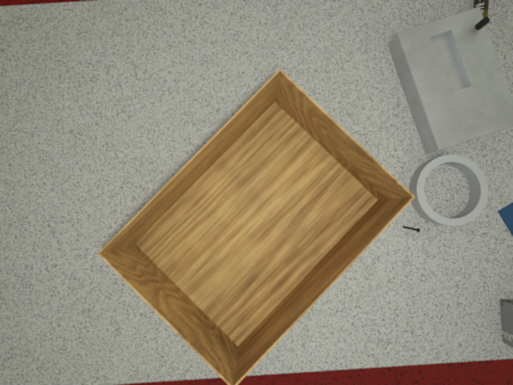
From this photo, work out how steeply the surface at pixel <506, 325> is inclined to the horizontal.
90°.

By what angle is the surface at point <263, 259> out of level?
0°.

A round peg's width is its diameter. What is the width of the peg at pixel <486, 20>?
0.9 centimetres.

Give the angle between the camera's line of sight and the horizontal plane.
87°.

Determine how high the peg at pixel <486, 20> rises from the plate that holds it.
1.7 centimetres.

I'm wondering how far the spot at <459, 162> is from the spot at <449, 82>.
10.9 centimetres.

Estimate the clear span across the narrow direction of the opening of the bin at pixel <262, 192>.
20.0 centimetres.

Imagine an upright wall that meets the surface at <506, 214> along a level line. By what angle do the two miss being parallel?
89°.

